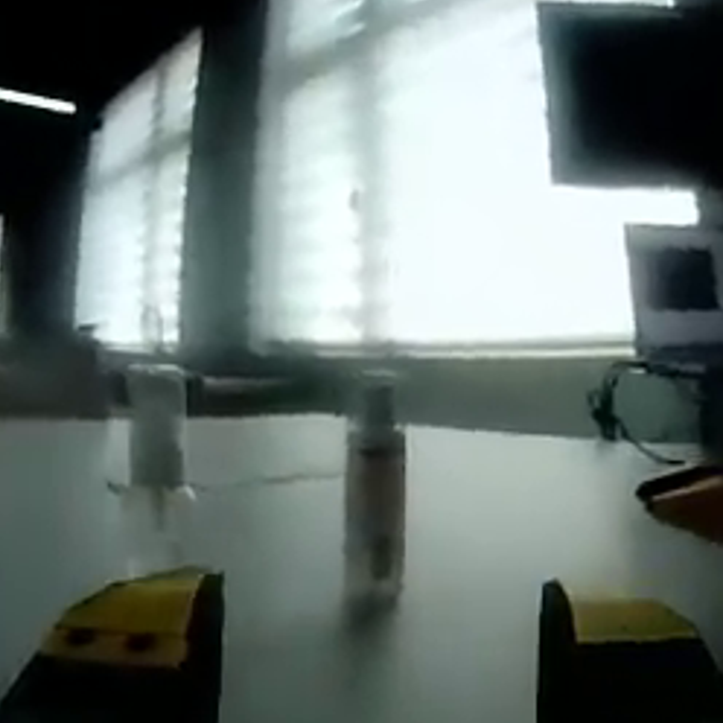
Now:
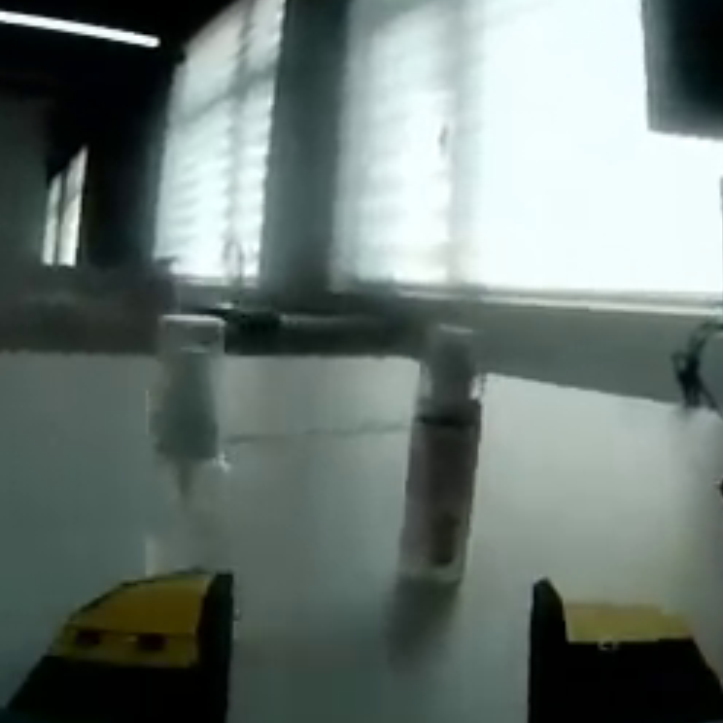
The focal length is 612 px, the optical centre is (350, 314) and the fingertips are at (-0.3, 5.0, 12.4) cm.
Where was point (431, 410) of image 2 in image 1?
[363, 443]
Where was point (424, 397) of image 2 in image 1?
[354, 434]
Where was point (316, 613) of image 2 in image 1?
[274, 630]
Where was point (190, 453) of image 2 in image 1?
[163, 481]
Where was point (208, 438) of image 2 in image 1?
[177, 467]
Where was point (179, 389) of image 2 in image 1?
[149, 422]
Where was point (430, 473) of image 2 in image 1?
[366, 499]
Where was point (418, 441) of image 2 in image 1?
[354, 472]
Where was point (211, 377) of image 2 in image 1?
[176, 412]
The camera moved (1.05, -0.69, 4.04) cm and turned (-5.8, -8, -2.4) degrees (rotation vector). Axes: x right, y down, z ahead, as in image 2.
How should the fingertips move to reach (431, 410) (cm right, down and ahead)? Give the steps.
Same point in image 1: (363, 443)
Lens distortion: small
Without the rotation = (363, 443) rotated by (5.8, 8, 2.4) degrees = (444, 383)
Disparity in y = 383 - 410 = -27 px
Pixels from centre = 383 - 314 = 69 px
Depth = (focal length * move down - pixels from centre * move ahead) / disparity = (612 * (-0.69) - 69 * 4.04) / (-27) = (-422.28 - 278.76) / (-27) = -701.04 / (-27) = 26.0 cm
Right of the camera = (x - centre x) * depth / focal length = (431 - 350) * 26.0 / 612 = 3.4 cm
Down from the camera = (y - centre y) * depth / focal length = (410 - 314) * 26.0 / 612 = 4.1 cm
Offset = (right, down, depth) - fingertips = (3.4, 4.1, 26.0) - (-0.3, 5.0, 12.4) = (3.7, -0.9, 13.6) cm
Between the fingers? no
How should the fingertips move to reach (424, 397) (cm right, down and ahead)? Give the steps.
Same point in image 1: (354, 434)
Lens distortion: small
Without the rotation = (354, 434) rotated by (5.8, 8, 2.4) degrees = (436, 373)
Disparity in y = 373 - 397 = -24 px
Pixels from centre = 373 - 314 = 59 px
Depth = (focal length * move down - pixels from centre * move ahead) / disparity = (612 * (-0.69) - 59 * 4.04) / (-24) = (-422.28 - 238.36) / (-24) = -660.64 / (-24) = 27.5 cm
Right of the camera = (x - centre x) * depth / focal length = (424 - 350) * 27.5 / 612 = 3.3 cm
Down from the camera = (y - centre y) * depth / focal length = (397 - 314) * 27.5 / 612 = 3.7 cm
Offset = (right, down, depth) - fingertips = (3.3, 3.7, 27.5) - (-0.3, 5.0, 12.4) = (3.6, -1.3, 15.1) cm
Between the fingers? no
